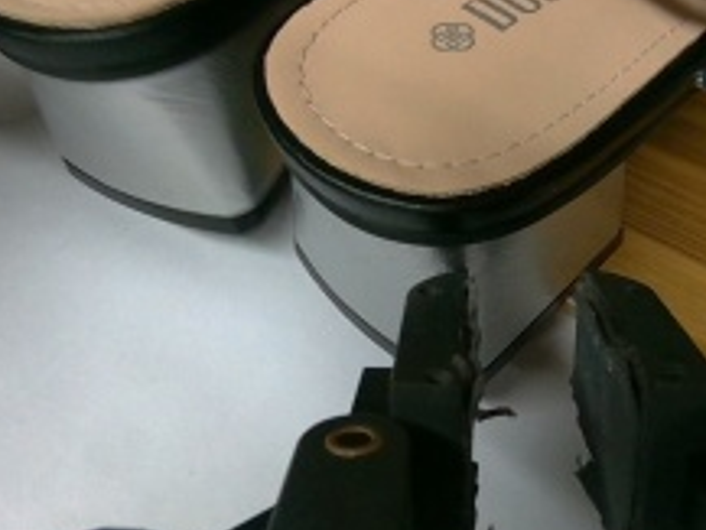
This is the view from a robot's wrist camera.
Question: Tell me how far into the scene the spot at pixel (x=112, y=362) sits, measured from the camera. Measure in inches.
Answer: Around 6.3 inches.

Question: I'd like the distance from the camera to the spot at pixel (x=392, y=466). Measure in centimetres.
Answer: Around 6.5 centimetres.

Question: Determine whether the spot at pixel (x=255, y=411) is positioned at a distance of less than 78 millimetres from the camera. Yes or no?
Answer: No.

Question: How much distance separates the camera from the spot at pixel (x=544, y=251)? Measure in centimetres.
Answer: Around 9.9 centimetres.

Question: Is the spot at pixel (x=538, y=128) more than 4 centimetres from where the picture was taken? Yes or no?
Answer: Yes.

